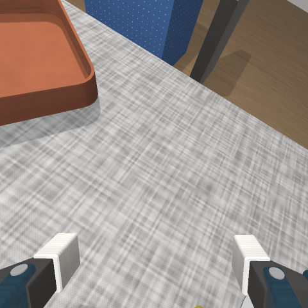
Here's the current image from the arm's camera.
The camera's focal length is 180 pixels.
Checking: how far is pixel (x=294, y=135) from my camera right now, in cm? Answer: ~148 cm
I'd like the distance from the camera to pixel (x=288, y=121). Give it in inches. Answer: ~61 in
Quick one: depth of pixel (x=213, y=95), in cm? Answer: ~21 cm
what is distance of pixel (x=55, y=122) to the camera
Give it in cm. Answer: ~17 cm
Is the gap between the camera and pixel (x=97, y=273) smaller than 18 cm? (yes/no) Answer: yes
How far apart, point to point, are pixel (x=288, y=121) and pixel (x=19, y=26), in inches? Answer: ~77 in
